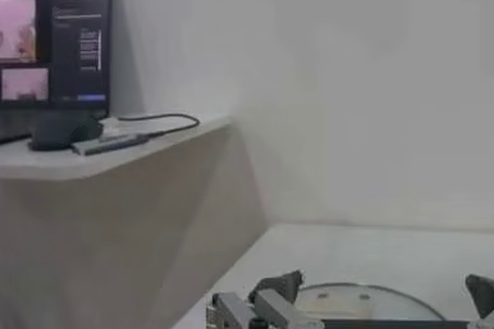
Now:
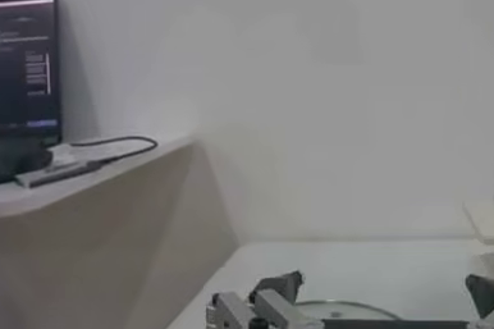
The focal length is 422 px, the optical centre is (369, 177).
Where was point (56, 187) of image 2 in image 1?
[108, 157]
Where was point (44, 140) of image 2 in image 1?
[93, 113]
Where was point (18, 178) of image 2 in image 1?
[74, 146]
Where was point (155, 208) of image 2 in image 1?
[191, 184]
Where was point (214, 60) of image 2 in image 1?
[256, 44]
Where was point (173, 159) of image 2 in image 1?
[211, 138]
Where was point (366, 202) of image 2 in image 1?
[396, 191]
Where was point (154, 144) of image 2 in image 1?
[196, 121]
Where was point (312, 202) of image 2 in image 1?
[343, 188]
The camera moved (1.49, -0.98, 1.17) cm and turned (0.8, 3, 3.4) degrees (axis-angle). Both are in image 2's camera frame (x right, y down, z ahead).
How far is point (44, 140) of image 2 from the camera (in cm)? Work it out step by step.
Match in image 1: (93, 113)
Lens distortion: small
Corrected for the turn = (93, 113) rotated by (-0.8, -3, -3.4) degrees = (58, 134)
Shift in x = 58 − 44 = 14 px
Pixels from centre = 58 − 369 = -311 px
Depth = (focal length × move right − pixels from centre × move ahead) / shift = (422 × 1.49 − (-311) × 1.17) / 14 = (628.78 − (-363.87)) / 14 = 992.65 / 14 = 70.9 cm
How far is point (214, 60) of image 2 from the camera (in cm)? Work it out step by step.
Match in image 1: (256, 44)
Lens distortion: small
Corrected for the turn = (256, 44) rotated by (-0.8, -3, -3.4) degrees = (225, 56)
Shift in x = 225 − 214 = 11 px
Pixels from centre = 225 − 369 = -144 px
Depth = (focal length × move right − pixels from centre × move ahead) / shift = (422 × 1.49 − (-144) × 1.17) / 11 = (628.78 − (-168.48)) / 11 = 797.26 / 11 = 72.5 cm
